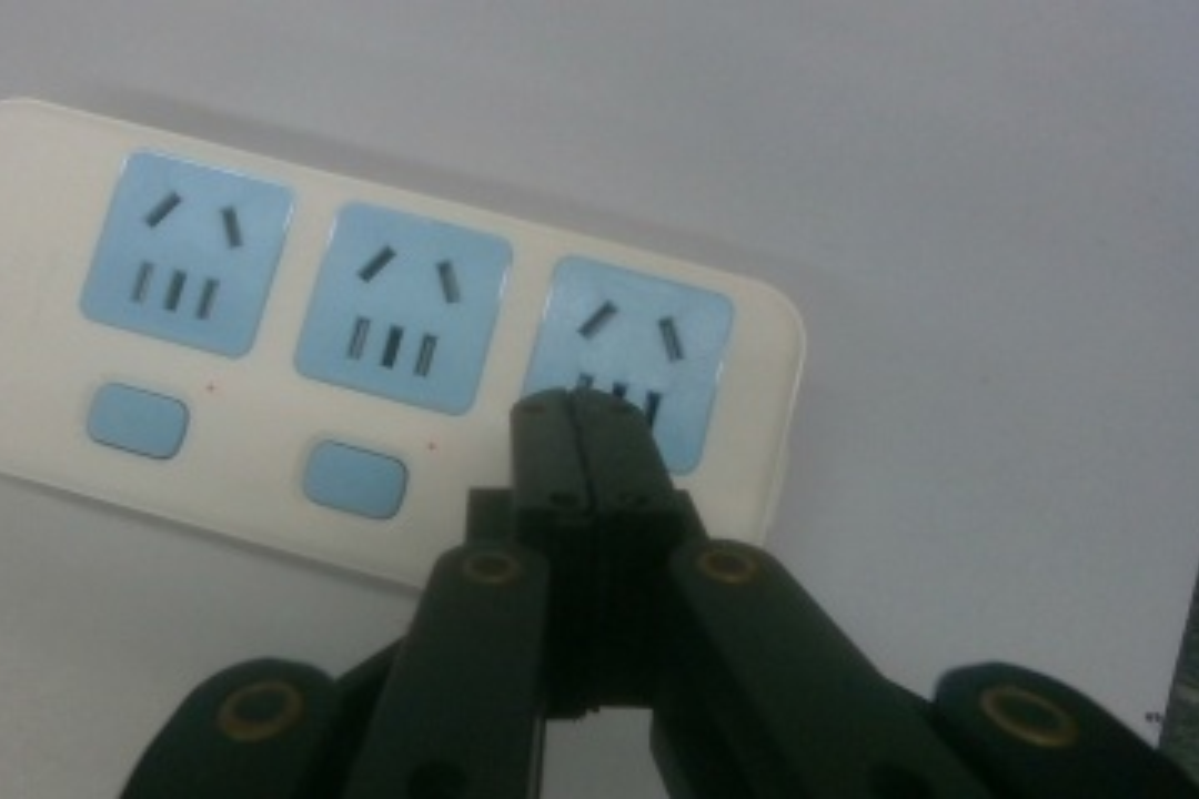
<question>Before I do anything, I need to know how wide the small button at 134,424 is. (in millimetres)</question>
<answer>11 mm.</answer>
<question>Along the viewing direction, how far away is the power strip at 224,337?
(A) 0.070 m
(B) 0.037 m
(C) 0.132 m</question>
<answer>(C)</answer>
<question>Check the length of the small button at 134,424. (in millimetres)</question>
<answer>18 mm.</answer>
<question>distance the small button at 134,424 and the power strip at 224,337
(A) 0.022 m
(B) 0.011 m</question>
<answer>(A)</answer>
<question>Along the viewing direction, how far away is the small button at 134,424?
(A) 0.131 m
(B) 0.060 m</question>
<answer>(A)</answer>
